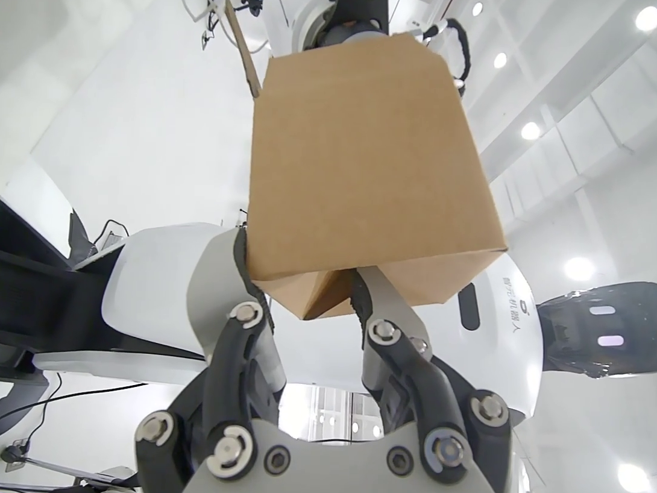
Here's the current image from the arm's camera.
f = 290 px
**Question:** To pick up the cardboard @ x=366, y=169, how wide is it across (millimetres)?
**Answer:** About 82mm.

